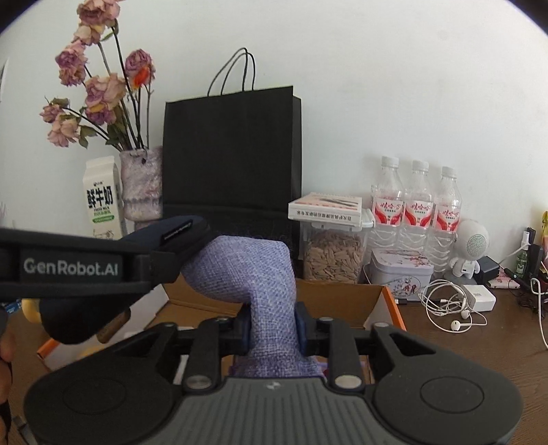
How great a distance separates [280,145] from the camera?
0.366 meters

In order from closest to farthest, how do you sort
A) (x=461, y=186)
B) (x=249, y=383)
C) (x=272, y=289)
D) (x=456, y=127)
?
(x=249, y=383)
(x=272, y=289)
(x=456, y=127)
(x=461, y=186)

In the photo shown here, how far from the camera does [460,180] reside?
0.408m

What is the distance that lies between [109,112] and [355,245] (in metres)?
0.496

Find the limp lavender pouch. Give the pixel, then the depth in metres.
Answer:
(263, 274), 0.135 metres

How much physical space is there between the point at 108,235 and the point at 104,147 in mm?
314

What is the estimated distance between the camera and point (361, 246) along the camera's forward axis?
16.12 inches

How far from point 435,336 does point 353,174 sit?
328 mm

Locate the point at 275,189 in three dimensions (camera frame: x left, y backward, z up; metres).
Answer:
(-0.002, -0.394, 0.091)

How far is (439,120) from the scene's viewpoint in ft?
1.249

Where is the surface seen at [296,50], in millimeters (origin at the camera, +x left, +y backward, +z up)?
(-44, -397, 396)

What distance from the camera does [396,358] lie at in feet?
0.206

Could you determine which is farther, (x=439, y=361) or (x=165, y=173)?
(x=165, y=173)

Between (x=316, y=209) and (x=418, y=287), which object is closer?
(x=316, y=209)

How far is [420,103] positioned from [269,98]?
0.983 feet

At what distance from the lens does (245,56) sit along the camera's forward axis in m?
0.415

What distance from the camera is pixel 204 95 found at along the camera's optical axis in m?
0.467

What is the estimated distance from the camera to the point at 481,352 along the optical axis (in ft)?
0.807
